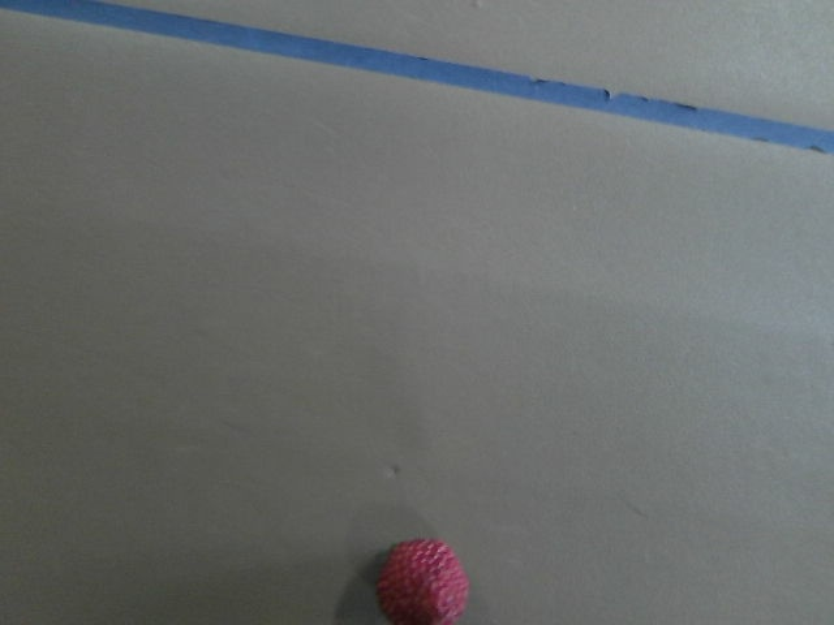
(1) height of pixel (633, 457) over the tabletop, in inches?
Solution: 0.0 in
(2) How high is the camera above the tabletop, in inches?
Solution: 9.2 in
